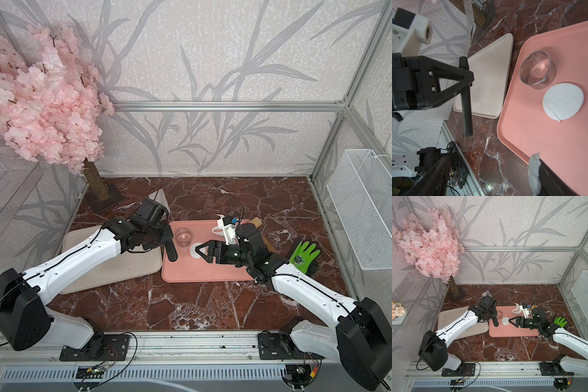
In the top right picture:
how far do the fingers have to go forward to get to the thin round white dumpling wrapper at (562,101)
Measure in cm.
11.7 cm.
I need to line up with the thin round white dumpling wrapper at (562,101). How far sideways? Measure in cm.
Right: 13.3 cm.
